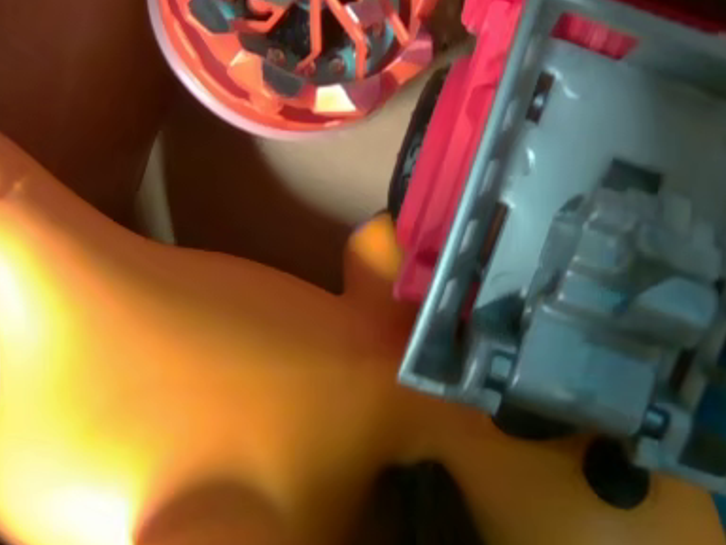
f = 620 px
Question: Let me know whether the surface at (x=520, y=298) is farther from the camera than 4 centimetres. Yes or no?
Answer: Yes.

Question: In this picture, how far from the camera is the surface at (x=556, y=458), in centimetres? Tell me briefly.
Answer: Somewhere near 8.3 centimetres.

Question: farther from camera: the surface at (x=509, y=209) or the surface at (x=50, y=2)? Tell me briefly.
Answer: The surface at (x=50, y=2), by depth.

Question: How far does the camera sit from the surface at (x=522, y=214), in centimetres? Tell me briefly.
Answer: It's roughly 6.9 centimetres from the lens.

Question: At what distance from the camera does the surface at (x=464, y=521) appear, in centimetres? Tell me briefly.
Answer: Depth: 7.5 centimetres.

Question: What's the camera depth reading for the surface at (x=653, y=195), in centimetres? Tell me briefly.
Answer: The surface at (x=653, y=195) sits about 6.2 centimetres away.

